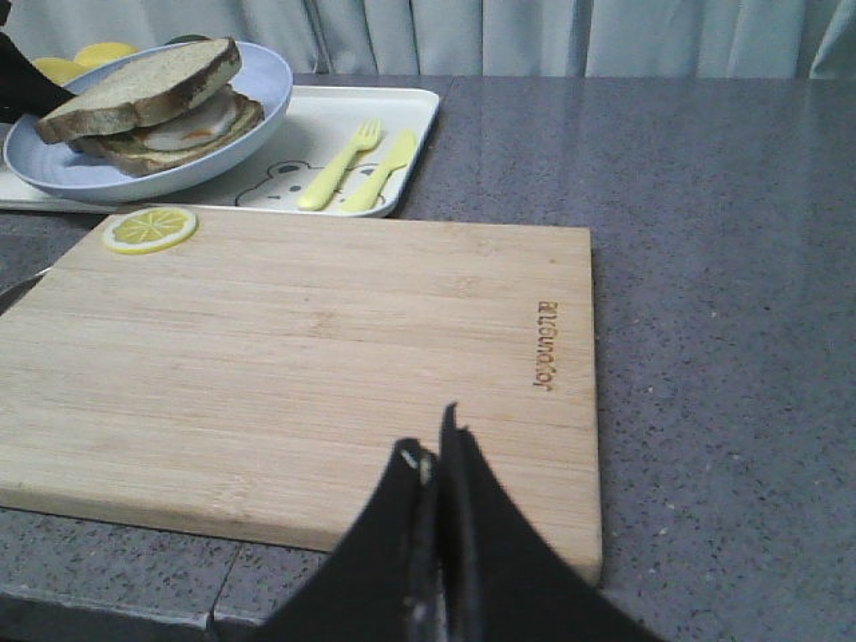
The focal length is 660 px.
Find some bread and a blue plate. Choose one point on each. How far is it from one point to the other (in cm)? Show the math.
Bread: pixel (155, 87), depth: about 47.5 cm
Blue plate: pixel (63, 173), depth: about 51.0 cm
Gap in the image plane: about 10.1 cm
Depth gap = 51.0 - 47.5 = 3.5 cm
Total distance = sqrt(gap in the image plane^2 + depth gap^2) = sqrt(10.1^2 + 3.5^2) = 10.7 cm
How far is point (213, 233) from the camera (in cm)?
43.6
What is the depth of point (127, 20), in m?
0.776
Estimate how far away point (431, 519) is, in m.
0.088
